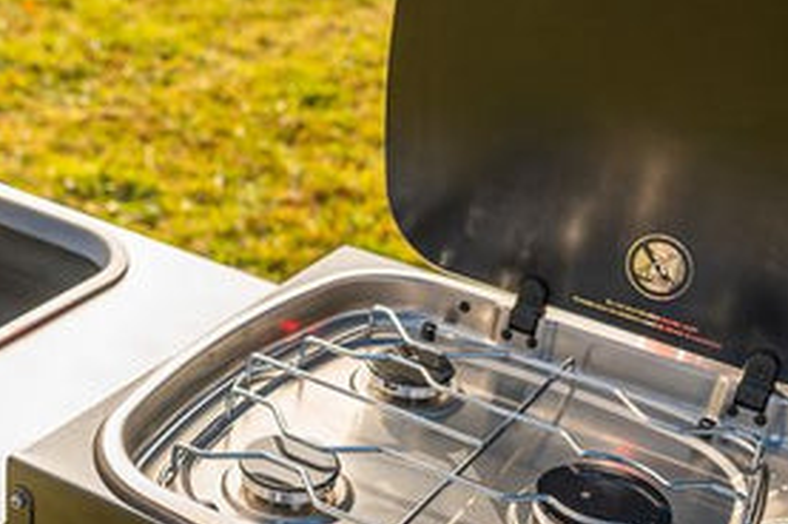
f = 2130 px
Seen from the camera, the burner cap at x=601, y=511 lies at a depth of 1.26m.
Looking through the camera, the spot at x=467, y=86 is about 1.34m away.
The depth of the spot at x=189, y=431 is 1.30m.
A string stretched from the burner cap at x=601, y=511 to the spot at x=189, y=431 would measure 0.25m.
